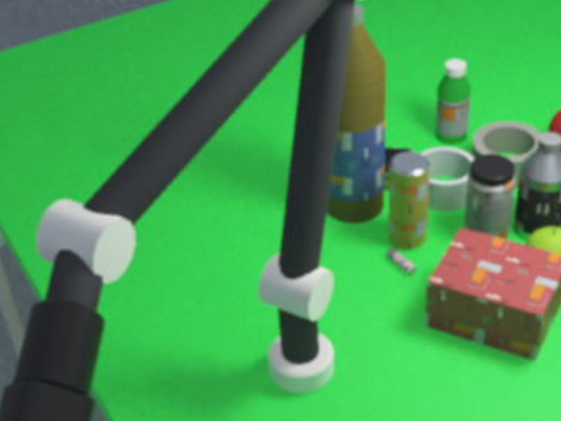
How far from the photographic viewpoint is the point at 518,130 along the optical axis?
59.57 inches

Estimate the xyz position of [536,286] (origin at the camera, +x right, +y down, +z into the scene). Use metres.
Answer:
(0.308, 0.091, 1.195)

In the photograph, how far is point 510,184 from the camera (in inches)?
51.76

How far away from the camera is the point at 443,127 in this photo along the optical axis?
1.557 meters

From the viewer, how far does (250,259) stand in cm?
138.5

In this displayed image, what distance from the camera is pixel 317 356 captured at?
1.184 meters

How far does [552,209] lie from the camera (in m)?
1.335

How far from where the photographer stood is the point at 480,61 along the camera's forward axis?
1.763m

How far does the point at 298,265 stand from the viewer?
1095mm

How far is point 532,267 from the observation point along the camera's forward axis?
4.008 feet
